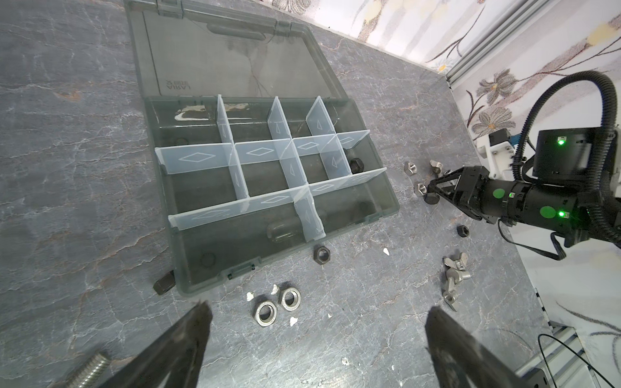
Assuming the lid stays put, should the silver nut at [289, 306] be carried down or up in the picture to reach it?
Up.
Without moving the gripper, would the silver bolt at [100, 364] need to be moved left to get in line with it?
No.
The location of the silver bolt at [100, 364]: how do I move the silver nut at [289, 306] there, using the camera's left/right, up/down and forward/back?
Left by 14.4cm, down by 0.4cm and back by 8.1cm.
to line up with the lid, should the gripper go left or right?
Left.
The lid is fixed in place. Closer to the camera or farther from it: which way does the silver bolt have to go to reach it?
Farther.
